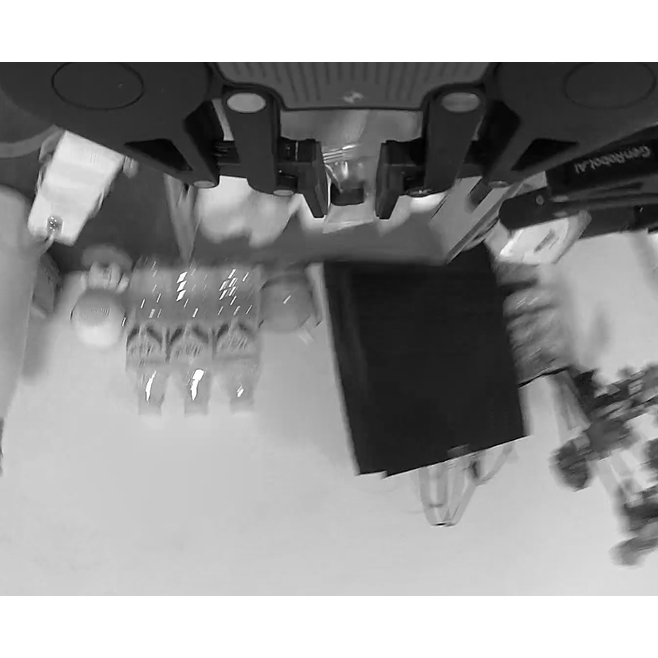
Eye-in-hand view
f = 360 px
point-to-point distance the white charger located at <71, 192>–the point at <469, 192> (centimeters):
44.0
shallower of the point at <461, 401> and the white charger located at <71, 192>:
white charger located at <71, 192>
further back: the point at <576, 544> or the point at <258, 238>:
point at <576, 544>
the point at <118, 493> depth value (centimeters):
40.8
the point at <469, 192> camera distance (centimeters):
38.9
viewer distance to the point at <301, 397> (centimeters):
51.9
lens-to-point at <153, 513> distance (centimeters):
41.3
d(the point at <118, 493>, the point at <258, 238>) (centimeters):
39.8
